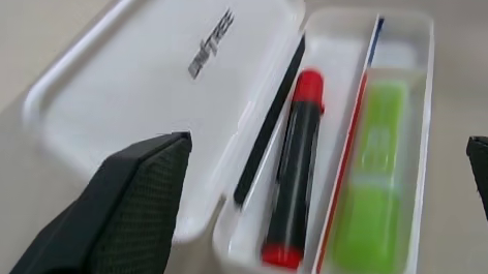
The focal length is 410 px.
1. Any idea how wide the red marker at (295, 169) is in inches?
0.7 in
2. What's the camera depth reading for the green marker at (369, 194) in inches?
7.5 in
